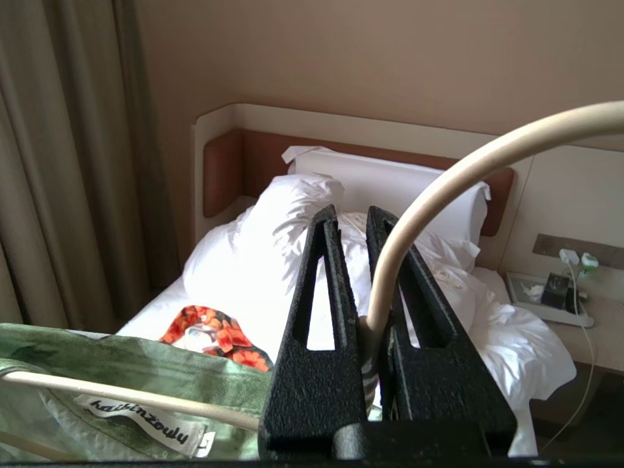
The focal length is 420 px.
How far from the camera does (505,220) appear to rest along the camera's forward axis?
169.7 centimetres

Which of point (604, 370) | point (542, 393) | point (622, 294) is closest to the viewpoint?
point (542, 393)

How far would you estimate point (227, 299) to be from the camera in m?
1.242

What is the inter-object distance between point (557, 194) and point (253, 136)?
1.230 m

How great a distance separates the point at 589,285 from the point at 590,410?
0.535 m

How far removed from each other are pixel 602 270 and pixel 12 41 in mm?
2423

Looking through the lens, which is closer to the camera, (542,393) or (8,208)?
(542,393)

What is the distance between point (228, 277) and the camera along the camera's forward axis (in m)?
1.273

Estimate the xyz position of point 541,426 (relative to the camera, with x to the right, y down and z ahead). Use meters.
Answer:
(0.855, 0.716, 1.526)

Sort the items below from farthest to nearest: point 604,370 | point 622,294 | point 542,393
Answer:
point 622,294, point 604,370, point 542,393

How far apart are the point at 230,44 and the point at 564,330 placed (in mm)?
1729

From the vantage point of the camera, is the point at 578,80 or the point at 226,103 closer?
the point at 578,80

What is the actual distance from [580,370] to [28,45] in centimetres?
228.5

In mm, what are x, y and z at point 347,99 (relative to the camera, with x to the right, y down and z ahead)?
(137, -530, 1644)

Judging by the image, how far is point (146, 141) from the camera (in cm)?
205.6

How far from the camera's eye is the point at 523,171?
157.6cm

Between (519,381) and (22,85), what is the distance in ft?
6.233

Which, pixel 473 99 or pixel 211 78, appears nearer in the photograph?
pixel 473 99

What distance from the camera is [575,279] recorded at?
169.6 centimetres

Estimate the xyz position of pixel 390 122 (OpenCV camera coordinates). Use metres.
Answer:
(0.294, -0.420, 1.563)

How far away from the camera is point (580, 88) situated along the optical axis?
140.7cm

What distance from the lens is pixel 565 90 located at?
1.422 meters

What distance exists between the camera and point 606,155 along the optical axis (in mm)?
1504
